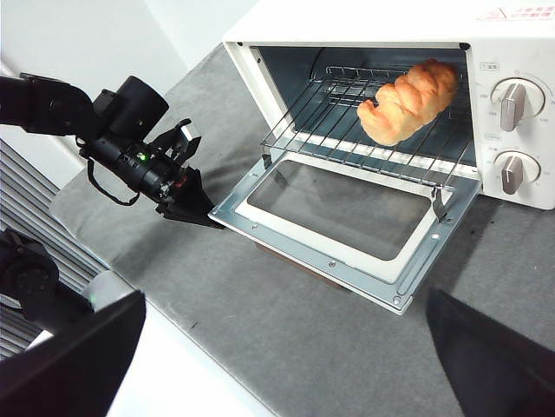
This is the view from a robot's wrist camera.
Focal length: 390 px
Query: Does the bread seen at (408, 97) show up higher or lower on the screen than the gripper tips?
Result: higher
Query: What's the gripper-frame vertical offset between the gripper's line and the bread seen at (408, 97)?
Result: up: 0.032 m
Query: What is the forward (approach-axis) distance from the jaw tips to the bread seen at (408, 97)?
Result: 0.299 m
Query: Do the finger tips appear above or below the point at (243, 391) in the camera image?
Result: above
